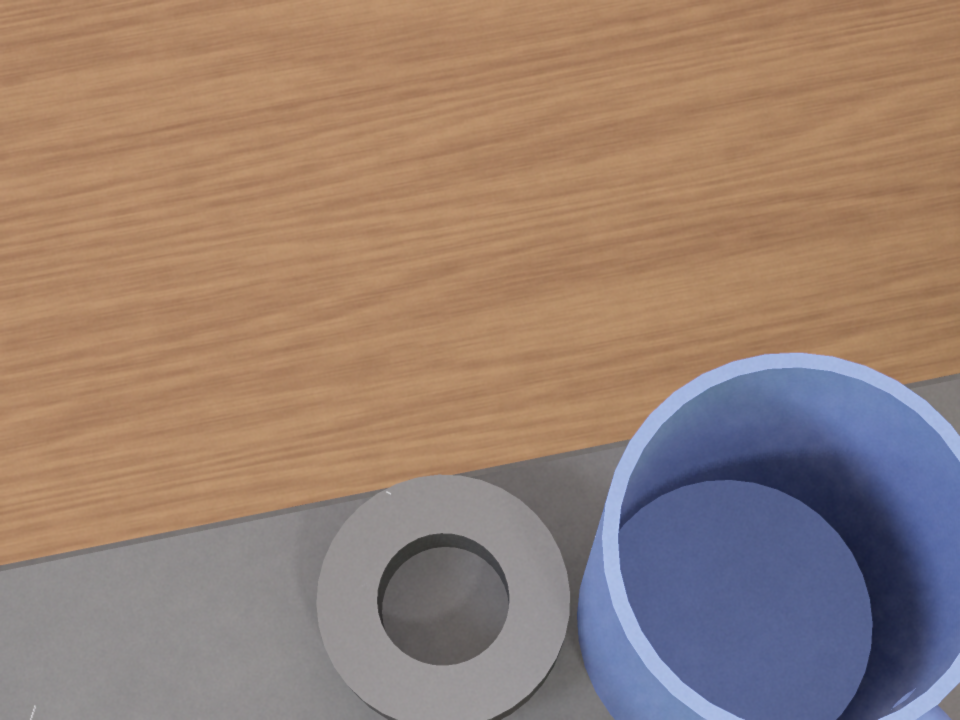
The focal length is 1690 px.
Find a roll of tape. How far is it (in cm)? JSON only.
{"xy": [415, 531], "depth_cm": 41.2}
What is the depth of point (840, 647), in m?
0.418
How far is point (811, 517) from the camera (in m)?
0.427
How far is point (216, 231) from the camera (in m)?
1.289
